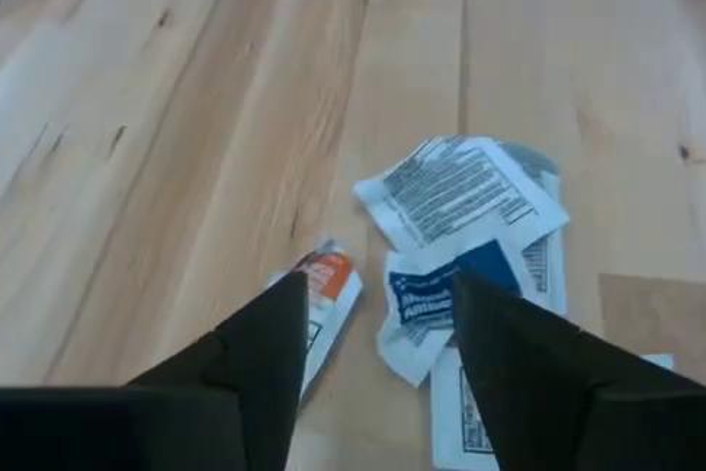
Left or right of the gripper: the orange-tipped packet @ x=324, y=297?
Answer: I'm going with left.
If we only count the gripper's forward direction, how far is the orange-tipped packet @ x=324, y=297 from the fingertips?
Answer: 0.032 m or so.
